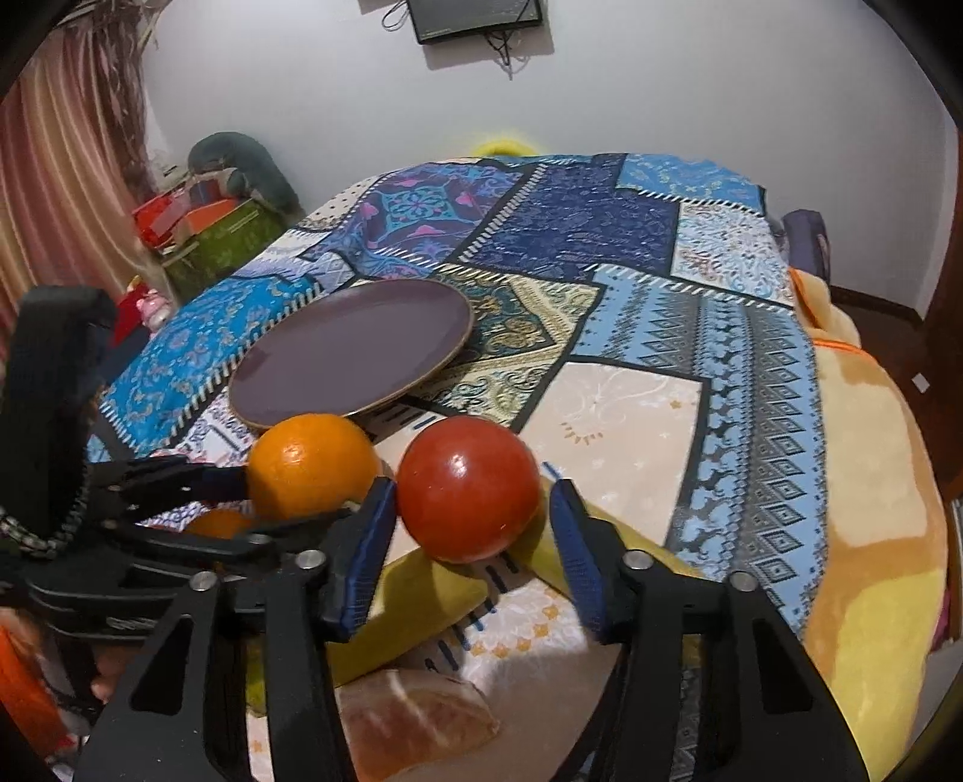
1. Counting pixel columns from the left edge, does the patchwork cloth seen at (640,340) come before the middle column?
no
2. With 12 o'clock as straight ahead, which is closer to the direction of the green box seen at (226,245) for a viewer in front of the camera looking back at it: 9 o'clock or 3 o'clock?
3 o'clock
